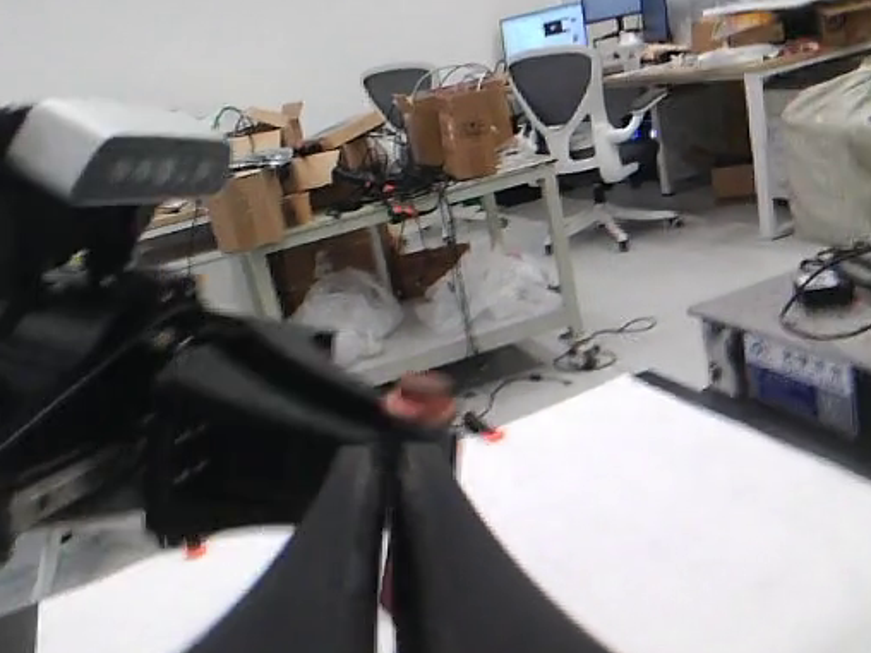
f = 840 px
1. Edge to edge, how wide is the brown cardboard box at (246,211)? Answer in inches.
7.5
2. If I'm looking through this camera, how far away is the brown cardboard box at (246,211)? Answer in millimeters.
2181
